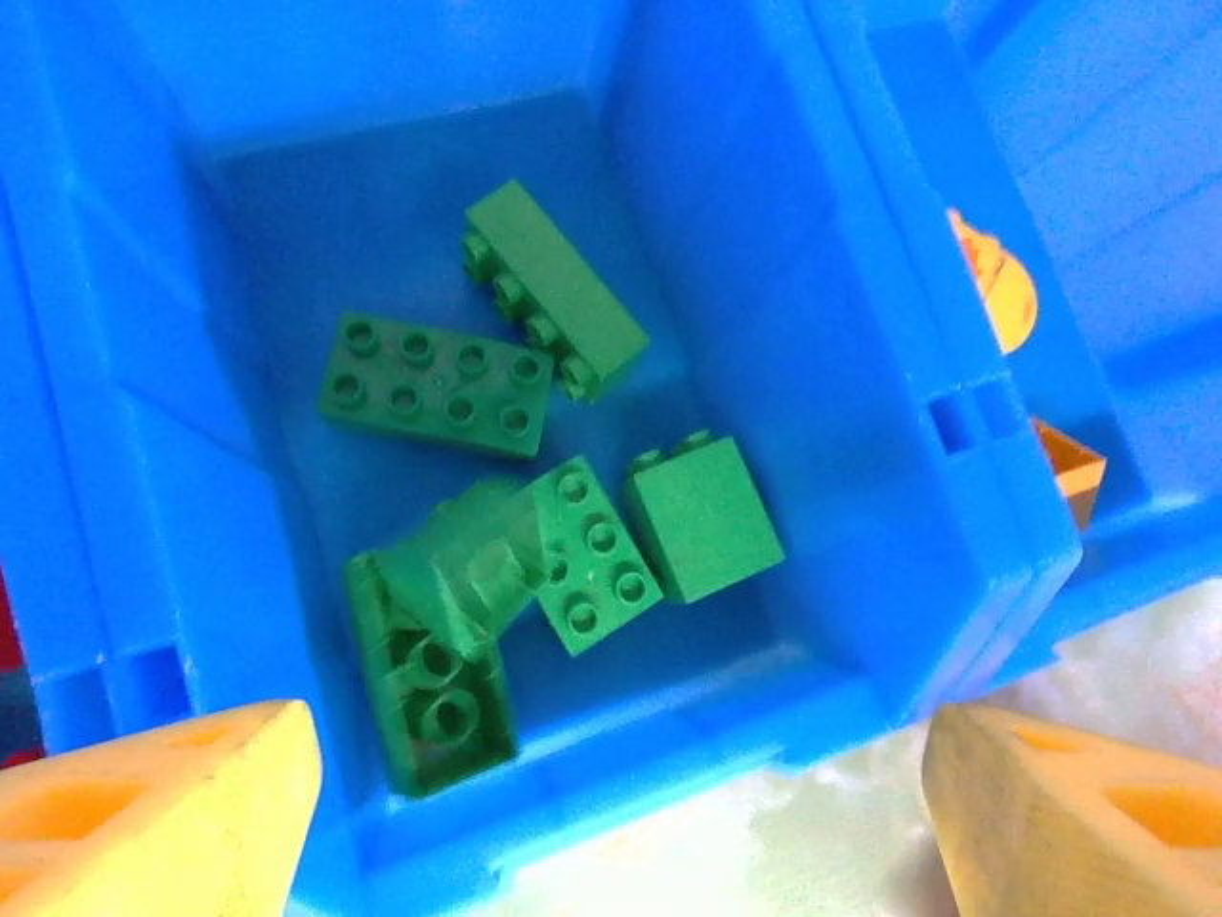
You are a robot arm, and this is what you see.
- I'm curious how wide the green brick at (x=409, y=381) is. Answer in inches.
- roughly 1.2 inches
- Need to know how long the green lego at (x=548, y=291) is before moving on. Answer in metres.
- I'd put the green lego at (x=548, y=291) at 0.066 metres.
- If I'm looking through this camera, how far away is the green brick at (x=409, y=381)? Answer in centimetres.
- Its depth is about 21.4 centimetres.
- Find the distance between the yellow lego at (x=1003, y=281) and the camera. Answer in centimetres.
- Somewhere near 23.9 centimetres.
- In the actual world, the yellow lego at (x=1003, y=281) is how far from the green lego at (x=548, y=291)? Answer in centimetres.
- Around 14.6 centimetres.
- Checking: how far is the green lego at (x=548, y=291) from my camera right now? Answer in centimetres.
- Looks like 21.6 centimetres.
